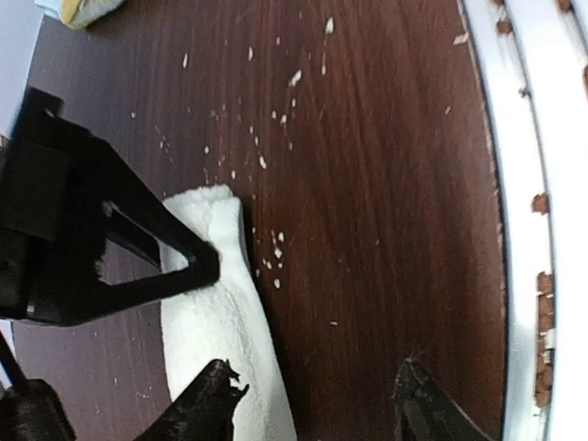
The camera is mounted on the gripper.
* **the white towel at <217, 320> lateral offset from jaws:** 0.042 m left
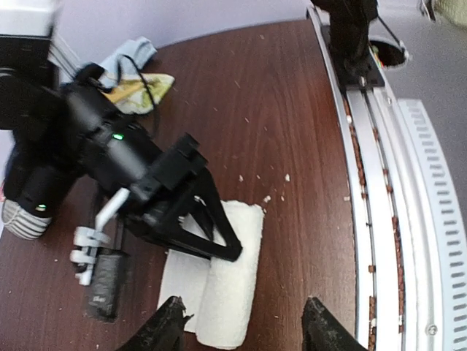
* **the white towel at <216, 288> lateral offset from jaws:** 0.022 m left
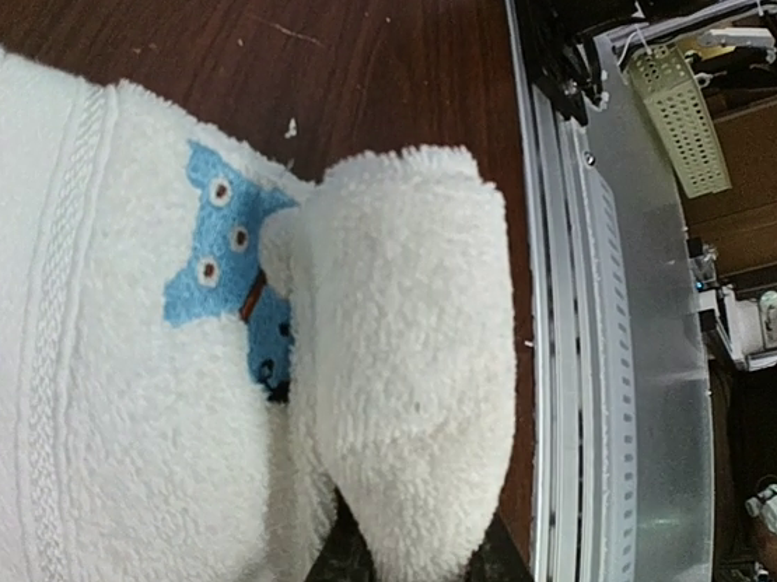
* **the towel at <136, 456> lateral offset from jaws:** 0.040 m left
